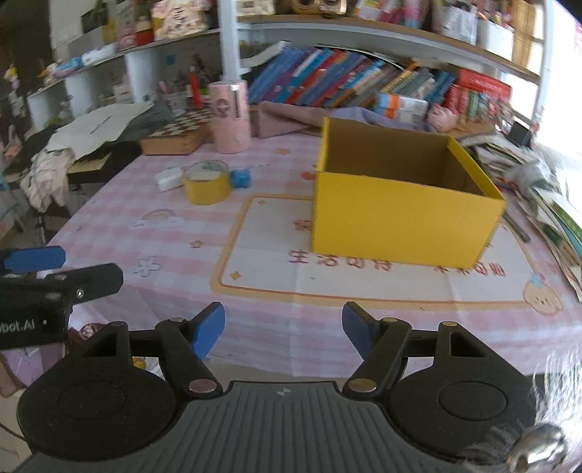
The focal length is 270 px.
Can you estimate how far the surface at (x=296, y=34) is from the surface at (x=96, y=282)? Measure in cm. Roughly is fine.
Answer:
99 cm
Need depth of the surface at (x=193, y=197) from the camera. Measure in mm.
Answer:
438 mm
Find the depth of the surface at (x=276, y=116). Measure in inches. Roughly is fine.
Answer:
26 in
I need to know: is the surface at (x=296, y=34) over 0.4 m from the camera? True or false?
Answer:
true
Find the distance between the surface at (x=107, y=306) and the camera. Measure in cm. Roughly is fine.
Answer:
36 cm
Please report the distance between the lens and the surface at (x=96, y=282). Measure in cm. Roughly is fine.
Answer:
12 cm
